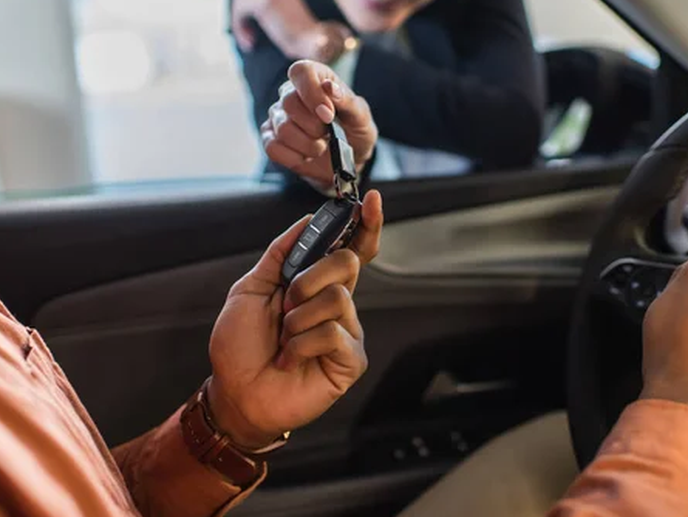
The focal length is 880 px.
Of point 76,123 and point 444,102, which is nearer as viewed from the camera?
point 444,102

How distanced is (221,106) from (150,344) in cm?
87

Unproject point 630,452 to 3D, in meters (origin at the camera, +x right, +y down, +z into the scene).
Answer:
(0.20, 0.13, 0.60)

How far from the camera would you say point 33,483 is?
49 centimetres

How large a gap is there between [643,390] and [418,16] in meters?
0.98

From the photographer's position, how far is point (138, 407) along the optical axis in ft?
4.22

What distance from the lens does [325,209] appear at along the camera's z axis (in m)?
0.84

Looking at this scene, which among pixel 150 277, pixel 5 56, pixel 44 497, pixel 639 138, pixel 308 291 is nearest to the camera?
pixel 44 497

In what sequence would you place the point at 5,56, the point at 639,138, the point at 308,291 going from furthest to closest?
the point at 5,56 → the point at 639,138 → the point at 308,291

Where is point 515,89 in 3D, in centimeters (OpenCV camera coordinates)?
(28, -28, 143)

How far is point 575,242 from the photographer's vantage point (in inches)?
56.6

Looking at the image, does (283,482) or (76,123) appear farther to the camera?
(76,123)

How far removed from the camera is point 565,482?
1.04 metres

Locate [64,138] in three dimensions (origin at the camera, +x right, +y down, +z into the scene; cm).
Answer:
(-60, -26, 193)

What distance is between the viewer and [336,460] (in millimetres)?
1338

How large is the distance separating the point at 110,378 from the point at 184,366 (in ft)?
0.34

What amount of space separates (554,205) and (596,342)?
1.54 ft

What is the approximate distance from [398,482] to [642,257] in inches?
21.5

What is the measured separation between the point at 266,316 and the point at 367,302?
17.0 inches

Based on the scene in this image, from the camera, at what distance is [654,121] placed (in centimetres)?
140

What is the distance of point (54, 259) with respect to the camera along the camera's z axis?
4.08ft

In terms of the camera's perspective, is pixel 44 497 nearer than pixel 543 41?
Yes

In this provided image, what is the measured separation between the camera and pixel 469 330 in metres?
1.38
